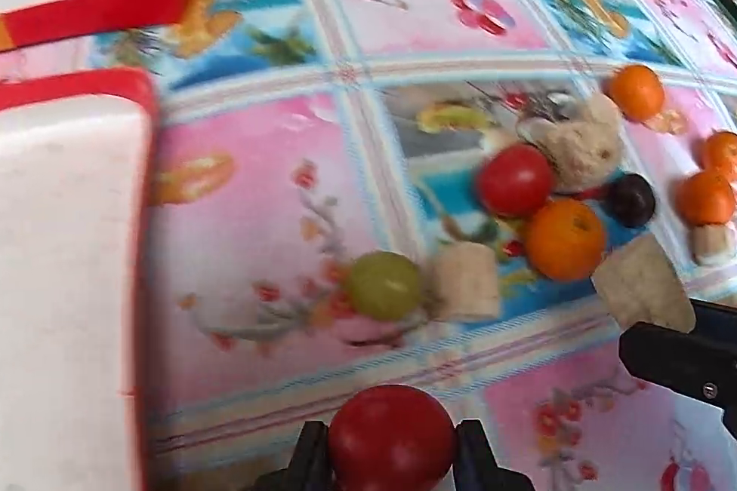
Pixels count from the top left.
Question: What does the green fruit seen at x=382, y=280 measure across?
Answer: My estimate is 2.7 centimeters.

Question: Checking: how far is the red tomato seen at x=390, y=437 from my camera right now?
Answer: Approximately 10.8 centimeters.

